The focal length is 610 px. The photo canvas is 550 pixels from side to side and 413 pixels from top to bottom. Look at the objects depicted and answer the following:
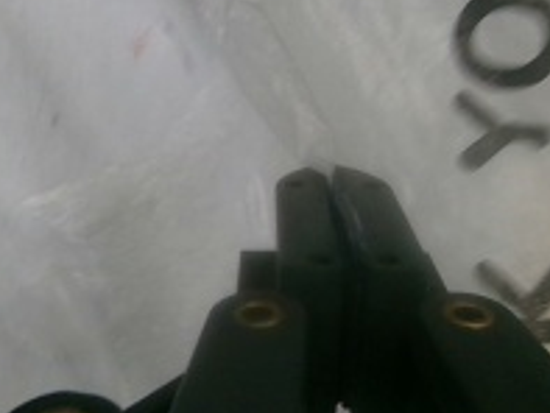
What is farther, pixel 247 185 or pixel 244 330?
pixel 247 185

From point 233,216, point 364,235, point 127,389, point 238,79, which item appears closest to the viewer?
point 364,235

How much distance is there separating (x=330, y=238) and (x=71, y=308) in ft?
0.27

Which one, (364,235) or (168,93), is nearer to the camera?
(364,235)

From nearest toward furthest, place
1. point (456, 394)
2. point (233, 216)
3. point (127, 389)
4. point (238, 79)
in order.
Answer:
point (456, 394) → point (127, 389) → point (233, 216) → point (238, 79)

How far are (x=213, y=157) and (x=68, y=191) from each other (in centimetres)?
4.1

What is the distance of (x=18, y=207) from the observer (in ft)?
0.51

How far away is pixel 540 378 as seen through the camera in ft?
0.20

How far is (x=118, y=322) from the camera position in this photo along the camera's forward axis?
5.80 inches

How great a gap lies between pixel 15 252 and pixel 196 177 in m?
0.05

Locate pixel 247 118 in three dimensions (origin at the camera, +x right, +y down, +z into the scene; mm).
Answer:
(-8, -27, 186)

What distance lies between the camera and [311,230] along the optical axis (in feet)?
0.30

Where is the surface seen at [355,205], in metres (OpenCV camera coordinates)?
(0.013, 0.000, 0.097)

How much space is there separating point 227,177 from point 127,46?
0.06 meters

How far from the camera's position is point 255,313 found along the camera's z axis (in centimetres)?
7.5

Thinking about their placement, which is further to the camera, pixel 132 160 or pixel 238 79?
pixel 238 79

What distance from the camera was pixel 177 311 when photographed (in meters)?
0.15

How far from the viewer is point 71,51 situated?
0.601 ft

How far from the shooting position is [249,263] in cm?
9.1

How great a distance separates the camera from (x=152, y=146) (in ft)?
0.57

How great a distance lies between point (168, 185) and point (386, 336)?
10.2 cm

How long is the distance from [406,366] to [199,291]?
0.280 feet

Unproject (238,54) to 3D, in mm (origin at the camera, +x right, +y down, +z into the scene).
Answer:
(-12, -50, 198)
